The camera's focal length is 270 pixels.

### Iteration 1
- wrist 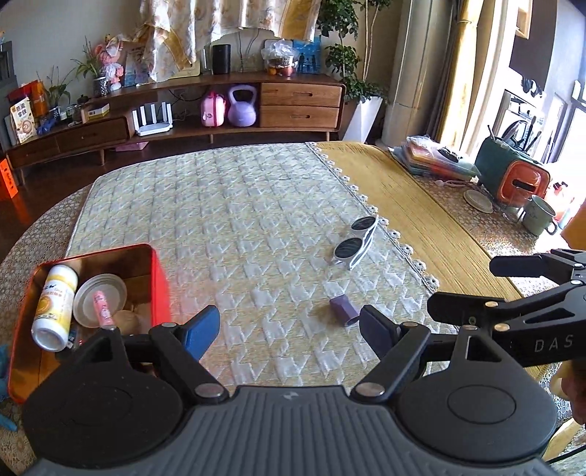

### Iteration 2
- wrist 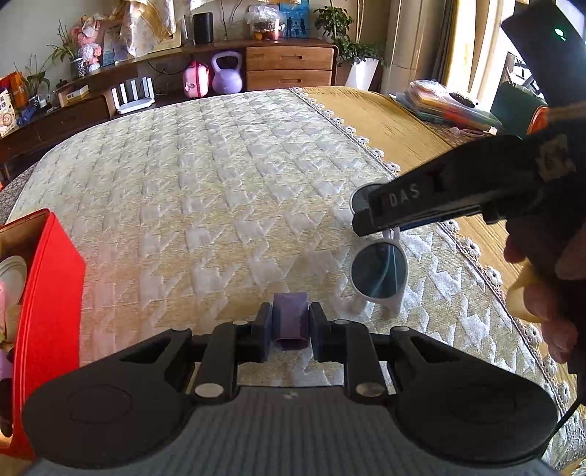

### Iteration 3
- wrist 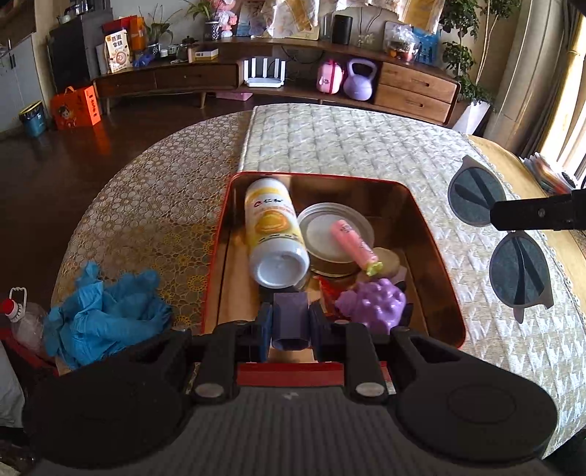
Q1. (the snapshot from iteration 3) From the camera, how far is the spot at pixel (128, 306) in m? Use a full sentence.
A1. The camera depth at the spot at pixel (128, 306) is 0.187 metres.

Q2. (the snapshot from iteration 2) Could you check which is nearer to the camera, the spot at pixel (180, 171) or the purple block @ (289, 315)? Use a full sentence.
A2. Comparing the spot at pixel (180, 171) and the purple block @ (289, 315), the smaller distance from the camera belongs to the purple block @ (289, 315).

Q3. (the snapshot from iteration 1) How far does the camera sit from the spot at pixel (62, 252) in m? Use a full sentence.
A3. The distance from the camera to the spot at pixel (62, 252) comes out to 0.339 metres.

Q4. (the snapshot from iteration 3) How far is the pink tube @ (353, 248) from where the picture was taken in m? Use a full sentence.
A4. The photo places the pink tube @ (353, 248) at a depth of 0.226 metres.

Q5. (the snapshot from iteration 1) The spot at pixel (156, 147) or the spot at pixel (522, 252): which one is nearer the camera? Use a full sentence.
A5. Measured from the camera, the closer of the spot at pixel (156, 147) and the spot at pixel (522, 252) is the spot at pixel (522, 252).

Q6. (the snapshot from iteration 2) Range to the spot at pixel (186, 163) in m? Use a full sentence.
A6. Measured from the camera, the spot at pixel (186, 163) is 0.296 metres away.

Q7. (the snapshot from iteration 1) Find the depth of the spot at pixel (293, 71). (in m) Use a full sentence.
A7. The z-distance from the camera to the spot at pixel (293, 71) is 1.516 metres.

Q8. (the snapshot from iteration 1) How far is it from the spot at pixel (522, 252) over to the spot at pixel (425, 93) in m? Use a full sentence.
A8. A straight line from the spot at pixel (522, 252) to the spot at pixel (425, 93) would be 1.484 metres long.

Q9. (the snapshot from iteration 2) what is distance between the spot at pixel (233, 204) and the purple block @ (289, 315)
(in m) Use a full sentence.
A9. distance from the spot at pixel (233, 204) to the purple block @ (289, 315) is roughly 0.149 metres

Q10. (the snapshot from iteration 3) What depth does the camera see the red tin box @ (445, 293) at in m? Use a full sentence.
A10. From the look of it, the red tin box @ (445, 293) is 0.193 metres from the camera.

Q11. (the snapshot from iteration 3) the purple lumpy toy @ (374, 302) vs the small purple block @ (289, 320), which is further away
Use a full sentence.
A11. Of the two, the purple lumpy toy @ (374, 302) and the small purple block @ (289, 320), the farther is the purple lumpy toy.

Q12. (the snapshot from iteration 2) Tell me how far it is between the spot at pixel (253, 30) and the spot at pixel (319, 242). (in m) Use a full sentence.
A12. The Euclidean distance from the spot at pixel (253, 30) to the spot at pixel (319, 242) measures 1.620 metres.

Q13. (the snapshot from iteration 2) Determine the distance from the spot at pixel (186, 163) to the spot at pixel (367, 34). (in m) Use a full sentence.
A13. The distance from the spot at pixel (186, 163) to the spot at pixel (367, 34) is 1.706 metres.

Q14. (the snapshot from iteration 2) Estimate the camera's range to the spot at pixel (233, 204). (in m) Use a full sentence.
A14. The photo places the spot at pixel (233, 204) at a depth of 0.248 metres.

